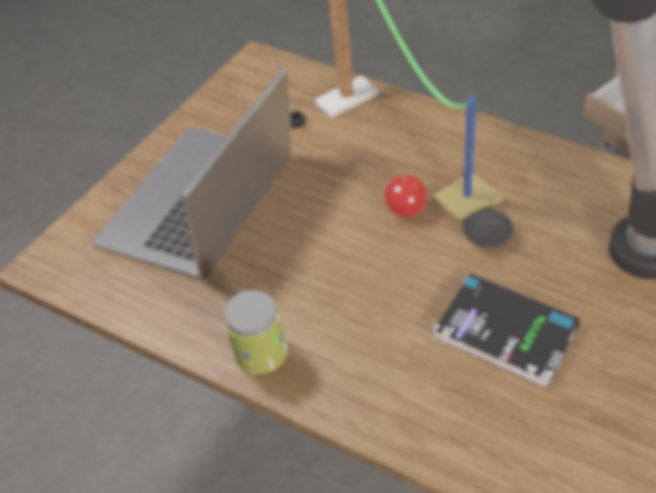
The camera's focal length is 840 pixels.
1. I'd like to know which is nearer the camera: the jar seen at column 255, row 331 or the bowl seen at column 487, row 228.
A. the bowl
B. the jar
B.
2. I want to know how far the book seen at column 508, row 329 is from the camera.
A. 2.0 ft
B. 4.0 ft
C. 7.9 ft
B.
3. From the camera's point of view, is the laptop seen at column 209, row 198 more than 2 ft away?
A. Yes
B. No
A.
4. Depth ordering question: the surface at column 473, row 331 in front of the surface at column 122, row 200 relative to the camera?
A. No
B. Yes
B.
